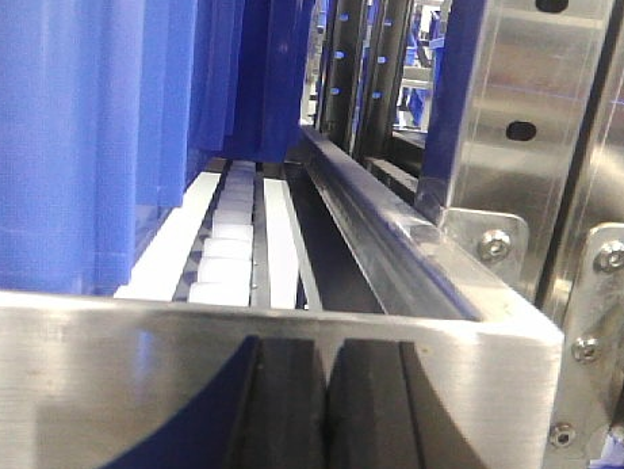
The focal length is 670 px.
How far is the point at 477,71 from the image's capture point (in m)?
0.267

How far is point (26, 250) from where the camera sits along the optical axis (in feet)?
0.529

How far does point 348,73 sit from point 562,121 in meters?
0.702

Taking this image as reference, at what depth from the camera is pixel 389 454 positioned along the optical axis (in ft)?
0.261

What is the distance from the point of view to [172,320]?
12.6 cm

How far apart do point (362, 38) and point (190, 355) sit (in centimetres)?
92.9

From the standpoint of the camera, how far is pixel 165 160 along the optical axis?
1.026 ft

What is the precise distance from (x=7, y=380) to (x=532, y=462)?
0.414 feet

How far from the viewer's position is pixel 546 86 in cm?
27.1

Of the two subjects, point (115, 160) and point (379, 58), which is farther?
point (379, 58)

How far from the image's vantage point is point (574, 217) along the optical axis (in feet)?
0.975

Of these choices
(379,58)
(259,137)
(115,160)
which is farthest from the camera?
(379,58)

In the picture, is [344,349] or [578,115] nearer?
[344,349]

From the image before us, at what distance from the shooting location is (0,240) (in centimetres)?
16.0

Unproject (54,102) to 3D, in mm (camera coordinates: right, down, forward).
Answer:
(-58, -30, 152)

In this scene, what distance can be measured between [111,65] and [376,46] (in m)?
0.801

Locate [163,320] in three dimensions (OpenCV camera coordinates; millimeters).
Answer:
(-28, 16, 128)

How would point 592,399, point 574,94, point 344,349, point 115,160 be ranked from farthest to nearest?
point 592,399 → point 574,94 → point 115,160 → point 344,349

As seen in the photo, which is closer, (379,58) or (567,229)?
(567,229)

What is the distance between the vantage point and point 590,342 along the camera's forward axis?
320 mm

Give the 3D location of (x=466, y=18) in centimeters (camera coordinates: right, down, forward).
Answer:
(6.4, -9.0, 27.9)

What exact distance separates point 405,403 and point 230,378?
26 mm
